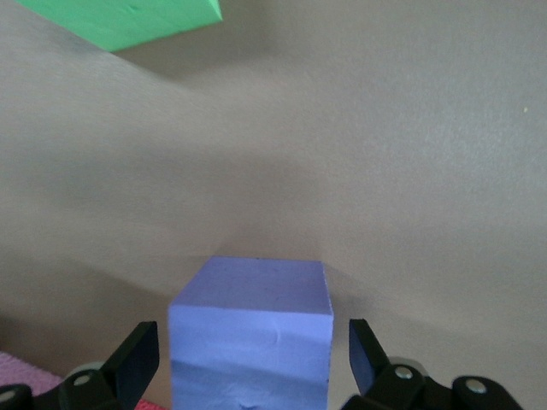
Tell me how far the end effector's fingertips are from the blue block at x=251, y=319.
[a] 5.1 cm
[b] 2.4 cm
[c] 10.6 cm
[a] 5.1 cm

